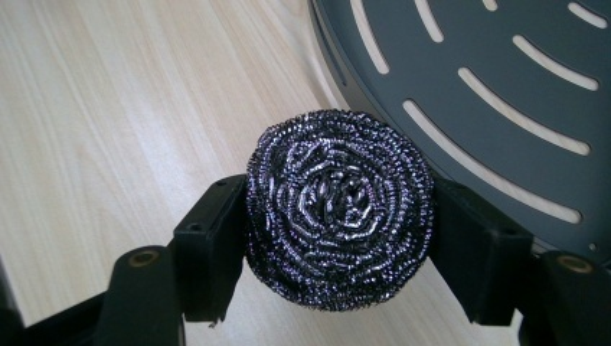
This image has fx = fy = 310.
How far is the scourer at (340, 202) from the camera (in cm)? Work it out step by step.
Physical size ≈ 4.9 cm
Edge pixels: (340, 111), (340, 310)
Size in pixels = 310 - 111 = 199 px
Depth = focal length · physical size / size in pixels = 310 · 4.9 / 199 = 7.6 cm
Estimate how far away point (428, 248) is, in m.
0.08
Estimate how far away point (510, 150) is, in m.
0.18
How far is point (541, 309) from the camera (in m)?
0.06
